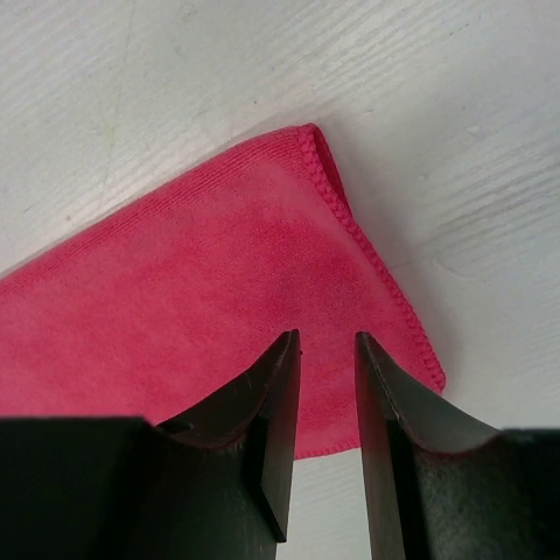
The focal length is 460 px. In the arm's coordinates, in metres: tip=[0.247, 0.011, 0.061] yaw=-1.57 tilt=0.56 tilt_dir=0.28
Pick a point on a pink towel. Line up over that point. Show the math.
Pink towel: at (153, 306)
Spot straight below the gripper: (347, 291)
Gap right in the picture ≈ -0.091 m
Gap up in the picture ≈ -0.013 m
Picture right, in the arm's axes = (cos(yaw), sin(yaw)) = (cos(-1.57), sin(-1.57)) = (0.001, -1.000)
Picture up, in the arm's axes = (-sin(yaw), cos(yaw)) = (1.000, 0.001)
Move = gap right × picture right + gap up × picture up = -0.091 × (0.001, -1.000) + (-0.013) × (1.000, 0.001) = (-0.013, 0.091) m
Goal = tip + move = (0.247, 0.011) + (-0.013, 0.091) = (0.234, 0.102) m
Distance to move = √((-0.013)² + 0.091²) = 0.092 m
Lined up before the move (within 0.02 m)? 0.092 ≥ 0.02, so no
